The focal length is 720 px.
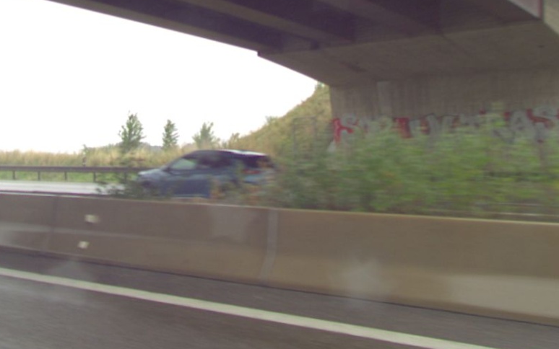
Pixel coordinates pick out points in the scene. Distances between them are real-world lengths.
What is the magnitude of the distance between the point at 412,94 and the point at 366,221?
956 inches

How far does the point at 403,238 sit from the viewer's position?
23.8ft

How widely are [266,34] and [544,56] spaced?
9445 mm

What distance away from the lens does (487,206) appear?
7.82 m

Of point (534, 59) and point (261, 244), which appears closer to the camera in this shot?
point (261, 244)

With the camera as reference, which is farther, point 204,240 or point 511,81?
point 511,81

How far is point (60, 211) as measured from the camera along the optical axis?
31.4 ft

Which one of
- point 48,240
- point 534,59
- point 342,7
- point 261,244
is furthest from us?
point 534,59

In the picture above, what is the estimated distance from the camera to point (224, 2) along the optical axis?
20090 mm

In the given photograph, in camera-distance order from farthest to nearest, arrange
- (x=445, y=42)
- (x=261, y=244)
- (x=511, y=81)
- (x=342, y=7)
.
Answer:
(x=511, y=81) → (x=445, y=42) → (x=342, y=7) → (x=261, y=244)

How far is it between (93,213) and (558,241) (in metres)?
5.43

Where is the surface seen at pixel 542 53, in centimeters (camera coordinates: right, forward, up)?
(864, 2645, 400)

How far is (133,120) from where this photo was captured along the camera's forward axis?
188ft

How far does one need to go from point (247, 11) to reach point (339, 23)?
17.2 feet

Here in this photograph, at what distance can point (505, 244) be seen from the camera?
268 inches

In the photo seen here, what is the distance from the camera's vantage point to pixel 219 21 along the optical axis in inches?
958

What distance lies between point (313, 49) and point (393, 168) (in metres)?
19.7

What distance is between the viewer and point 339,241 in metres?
7.59

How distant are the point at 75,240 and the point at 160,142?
5175 centimetres

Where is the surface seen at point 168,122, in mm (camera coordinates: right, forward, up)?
(-9425, 60940, 4255)

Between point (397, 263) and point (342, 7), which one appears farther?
point (342, 7)

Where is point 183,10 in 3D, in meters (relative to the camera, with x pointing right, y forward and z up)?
(-3.08, 22.80, 5.12)

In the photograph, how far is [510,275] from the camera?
6764 mm
